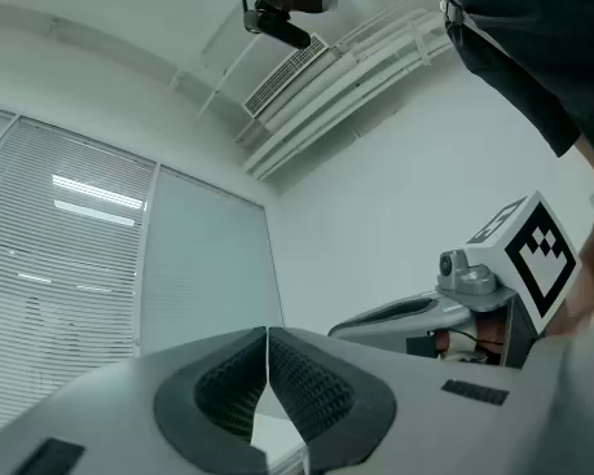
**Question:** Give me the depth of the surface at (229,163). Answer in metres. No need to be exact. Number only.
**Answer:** 1.93

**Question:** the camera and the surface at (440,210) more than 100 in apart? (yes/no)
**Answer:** No

